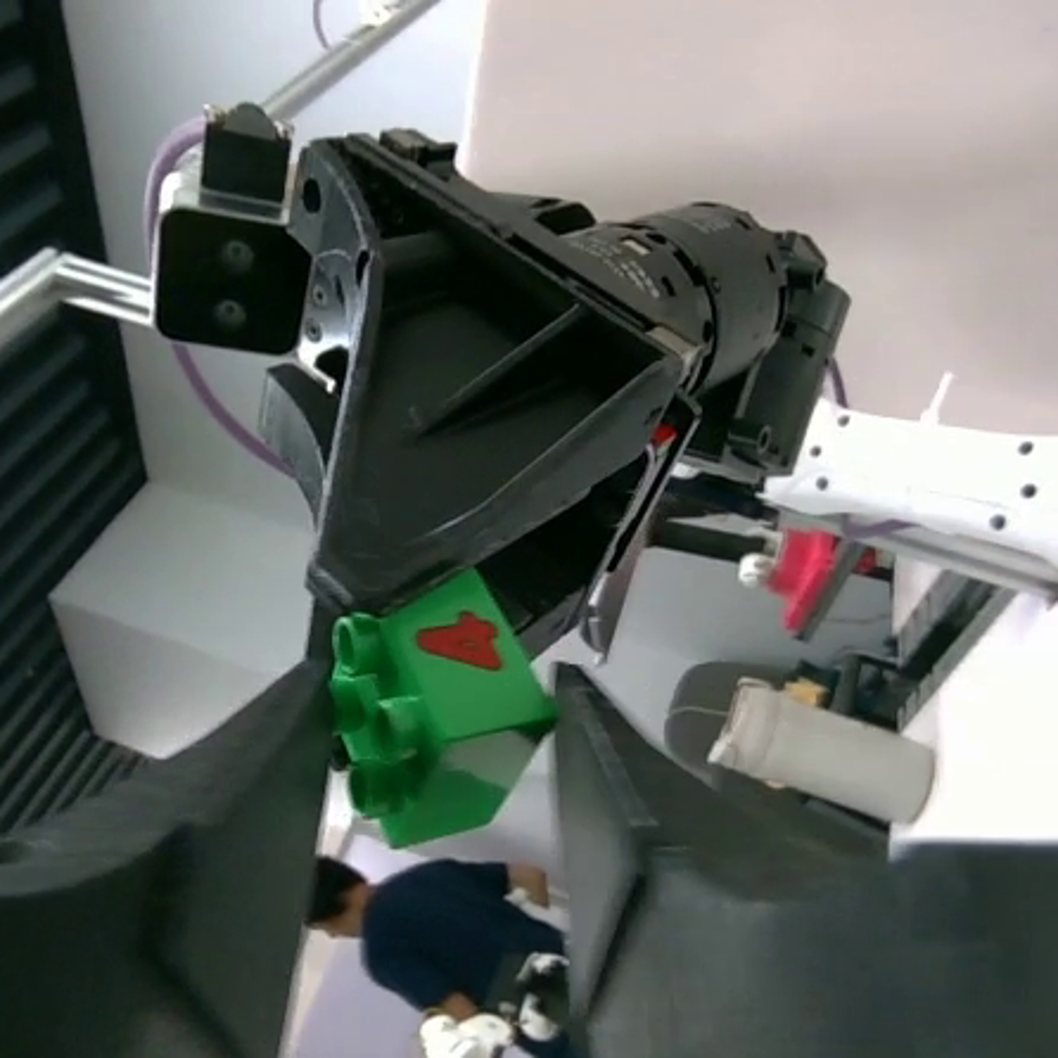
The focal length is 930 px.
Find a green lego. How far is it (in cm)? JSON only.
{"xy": [442, 705], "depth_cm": 13.2}
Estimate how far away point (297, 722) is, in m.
0.114
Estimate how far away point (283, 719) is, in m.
0.114
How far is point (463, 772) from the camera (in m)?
0.136
